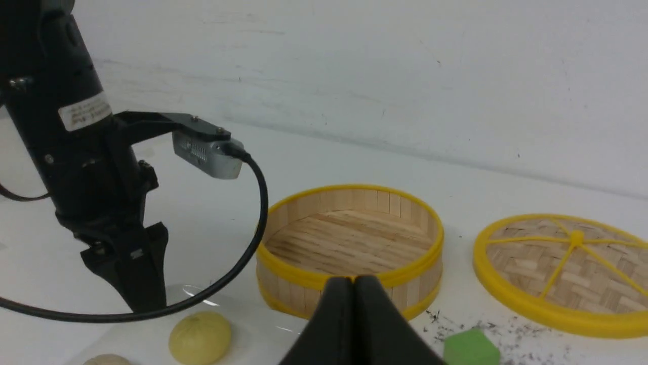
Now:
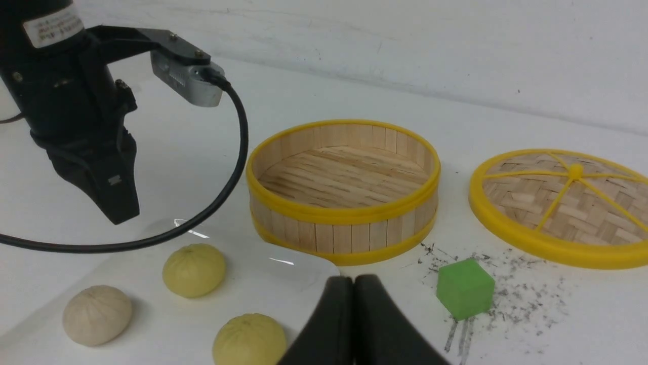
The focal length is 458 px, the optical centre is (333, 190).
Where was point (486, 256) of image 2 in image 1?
[491, 325]
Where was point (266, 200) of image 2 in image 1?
[272, 267]
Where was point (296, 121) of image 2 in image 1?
[302, 185]
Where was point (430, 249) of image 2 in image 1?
[436, 317]
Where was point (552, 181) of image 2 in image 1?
[554, 247]
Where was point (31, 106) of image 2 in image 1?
[59, 186]
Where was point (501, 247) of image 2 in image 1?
[507, 315]
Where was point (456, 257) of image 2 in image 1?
[462, 326]
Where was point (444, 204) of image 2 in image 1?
[448, 269]
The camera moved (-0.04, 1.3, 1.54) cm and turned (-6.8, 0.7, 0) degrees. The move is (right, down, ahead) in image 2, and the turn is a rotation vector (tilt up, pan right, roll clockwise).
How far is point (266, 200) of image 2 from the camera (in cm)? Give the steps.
In image 1: (272, 267)
Lens distortion: small
Without the rotation = (272, 267) rotated by (6.8, -0.7, 0) degrees = (267, 212)
Shift in y = 212 - 200 = 12 px
Pixels from centre = 212 - 190 = 22 px
Depth = (focal length * move down - pixels from centre * move ahead) / shift = (458 * 1.3 - 22 * 1.54) / 12 = (595.4 - 33.88) / 12 = 561.52 / 12 = 46.8 cm
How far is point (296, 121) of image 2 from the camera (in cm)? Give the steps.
In image 1: (302, 185)
Lens distortion: small
Without the rotation = (302, 185) rotated by (6.8, -0.7, 0) degrees = (296, 130)
Shift in y = 130 - 121 = 9 px, too small to triangulate
Depth: about 79.9 cm
